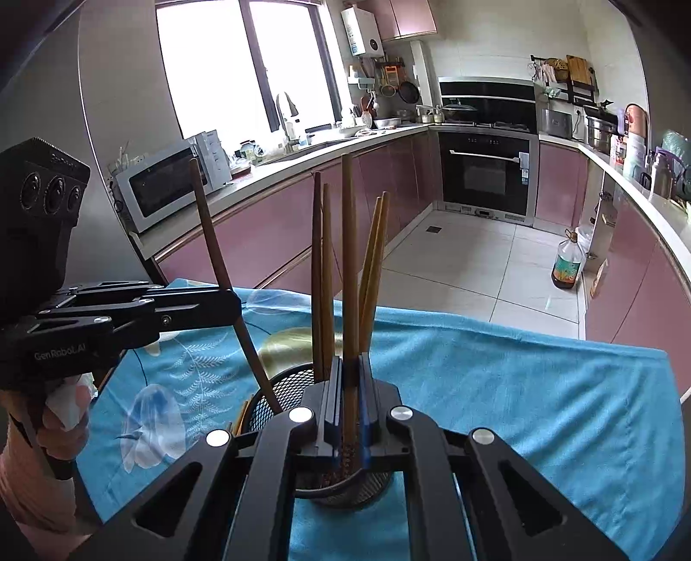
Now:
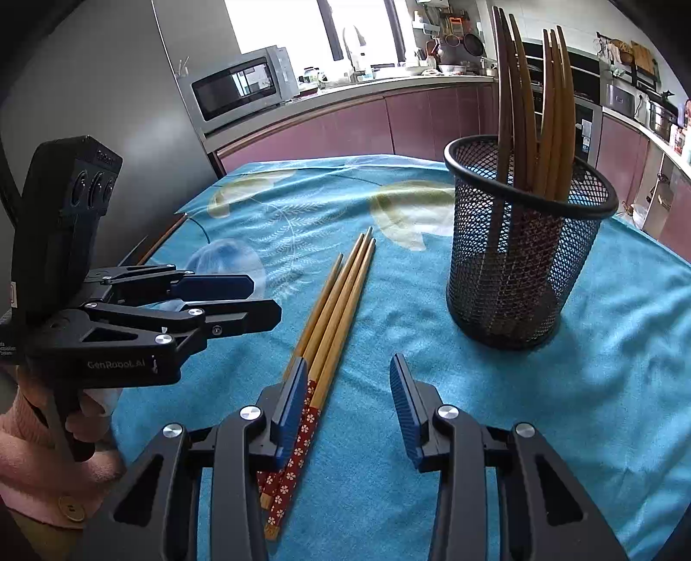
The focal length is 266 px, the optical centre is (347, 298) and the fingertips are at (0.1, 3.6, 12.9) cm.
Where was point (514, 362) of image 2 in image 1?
[341, 518]
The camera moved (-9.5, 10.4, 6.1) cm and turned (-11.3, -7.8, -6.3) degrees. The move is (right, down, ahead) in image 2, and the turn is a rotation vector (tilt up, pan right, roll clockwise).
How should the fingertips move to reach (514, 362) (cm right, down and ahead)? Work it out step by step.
Same point in image 1: (341, 518)
Lens distortion: too large to triangulate
Depth by eye ~ 12.7 cm
Right of the camera ~ 9.6 cm
Down from the camera ~ 3.6 cm
From the fingertips = (right, down, depth) - fingertips = (9.6, 3.6, 12.7) - (0.1, 3.6, 12.9) = (9.5, 0.0, -0.2) cm
Between the fingers? no
